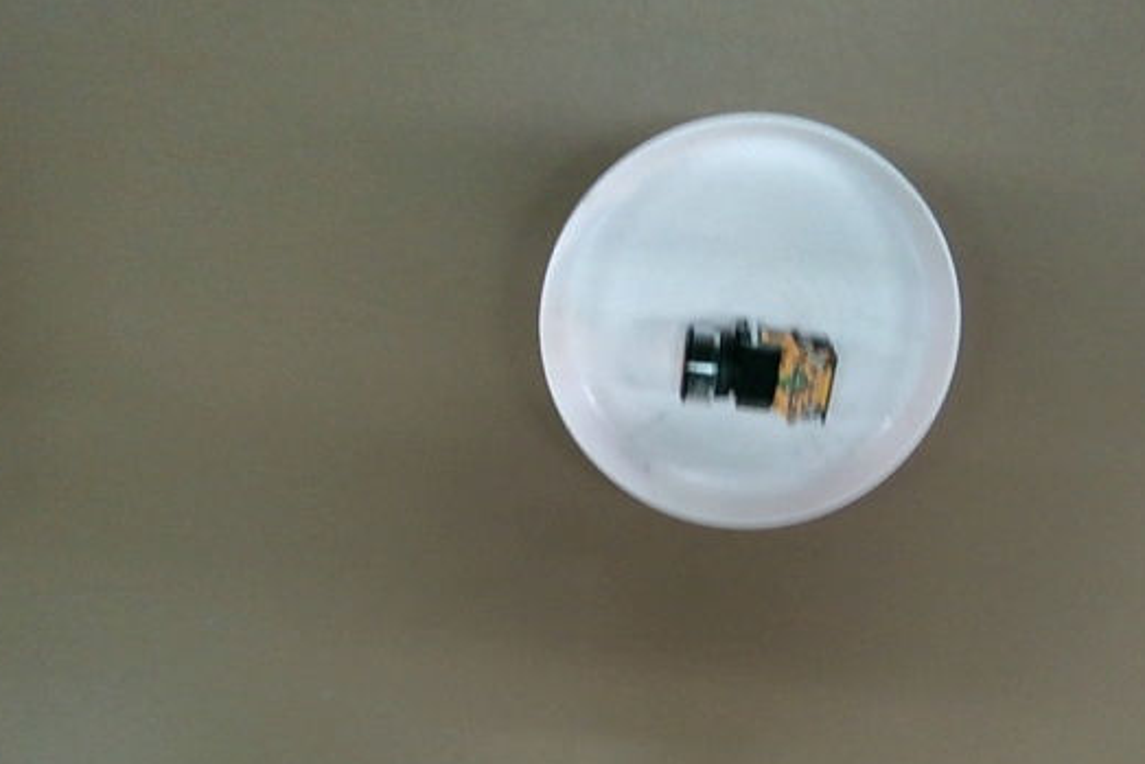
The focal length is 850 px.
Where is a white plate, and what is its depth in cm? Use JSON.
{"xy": [769, 217], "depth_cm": 36.1}
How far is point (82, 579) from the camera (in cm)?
47.0
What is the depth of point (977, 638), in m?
0.461
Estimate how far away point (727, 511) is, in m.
0.420
